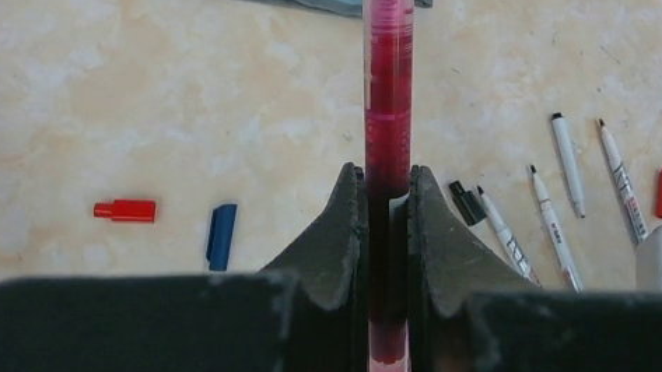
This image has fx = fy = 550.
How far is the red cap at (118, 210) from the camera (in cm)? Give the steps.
Real size ~ 3.4 cm
Endpoints: (94, 210), (154, 210)
Apparent size = 154 - 94 = 60 px
Depth = focal length * real size / apparent size = 550 * 3.4 / 60 = 31.2 cm
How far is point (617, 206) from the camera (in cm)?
43.7
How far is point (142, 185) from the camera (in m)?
0.344
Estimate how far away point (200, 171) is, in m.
0.357
